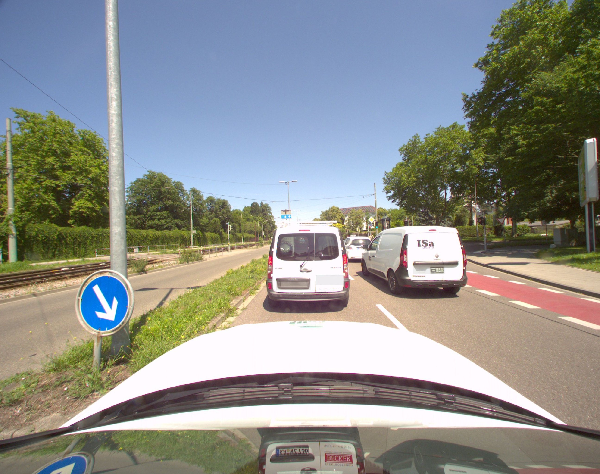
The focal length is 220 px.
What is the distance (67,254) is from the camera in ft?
66.9

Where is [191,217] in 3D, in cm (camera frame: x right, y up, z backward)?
(-2124, 334, -4240)

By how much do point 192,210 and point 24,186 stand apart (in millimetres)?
24173

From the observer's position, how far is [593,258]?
933 centimetres

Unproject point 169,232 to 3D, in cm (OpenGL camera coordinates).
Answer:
(-2160, 51, -3592)

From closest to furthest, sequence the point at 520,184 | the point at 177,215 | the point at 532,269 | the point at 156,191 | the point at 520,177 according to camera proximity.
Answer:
the point at 532,269, the point at 520,177, the point at 520,184, the point at 156,191, the point at 177,215

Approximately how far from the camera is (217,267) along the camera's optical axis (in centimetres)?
1229

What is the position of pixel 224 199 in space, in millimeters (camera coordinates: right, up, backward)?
(-23825, 10537, -67068)

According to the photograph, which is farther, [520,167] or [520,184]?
[520,184]

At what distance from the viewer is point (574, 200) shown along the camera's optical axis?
51.9ft

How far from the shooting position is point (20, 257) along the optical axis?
17.0 meters

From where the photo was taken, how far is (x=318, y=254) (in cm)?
450

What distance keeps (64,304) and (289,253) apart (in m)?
6.19

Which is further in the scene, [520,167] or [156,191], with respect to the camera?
[156,191]

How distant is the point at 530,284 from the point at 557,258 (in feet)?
20.9

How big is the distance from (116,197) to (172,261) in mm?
24122

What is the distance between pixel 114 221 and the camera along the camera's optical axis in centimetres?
2568

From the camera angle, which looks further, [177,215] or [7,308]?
[177,215]

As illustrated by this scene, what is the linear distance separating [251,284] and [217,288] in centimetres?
95

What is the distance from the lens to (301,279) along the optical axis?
448cm

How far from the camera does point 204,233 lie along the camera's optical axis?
48.8m

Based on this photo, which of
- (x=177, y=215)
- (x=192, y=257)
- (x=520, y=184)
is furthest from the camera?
(x=177, y=215)

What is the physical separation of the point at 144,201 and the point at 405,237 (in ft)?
175
